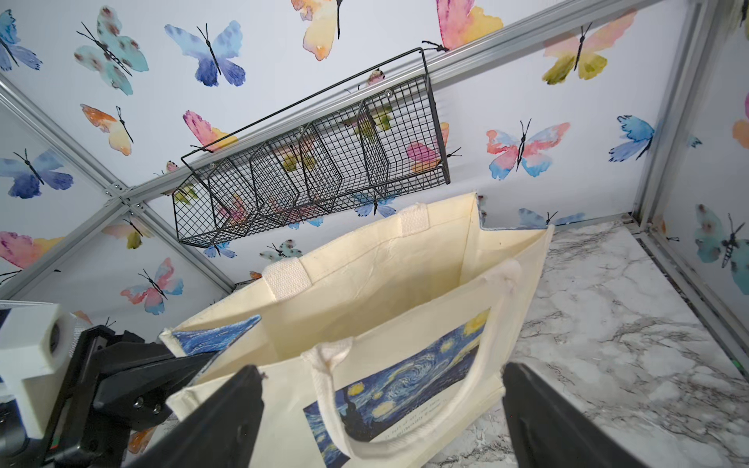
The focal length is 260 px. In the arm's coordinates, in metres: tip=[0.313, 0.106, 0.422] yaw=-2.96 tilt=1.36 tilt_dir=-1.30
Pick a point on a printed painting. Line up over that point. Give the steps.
Printed painting: at (373, 402)
Going straight down, the gripper lands: below the picture
Error right in the picture ≈ -0.052 m
Error up in the picture ≈ 0.042 m
Picture right, in the arm's axes = (cos(yaw), sin(yaw)) = (cos(-2.96), sin(-2.96)) = (-0.984, -0.181)
Picture up, in the arm's axes = (-sin(yaw), cos(yaw)) = (0.181, -0.984)
Move = error right * picture right + error up * picture up = -0.052 * (-0.984, -0.181) + 0.042 * (0.181, -0.984) = (0.059, -0.032) m
New position = tip + move = (0.313, 0.106) + (0.059, -0.032) = (0.372, 0.074) m
Distance to move = sqrt(0.059^2 + (-0.032)^2) = 0.067 m
Lined up before the move (within 0.02 m)? 0.067 >= 0.02, so no
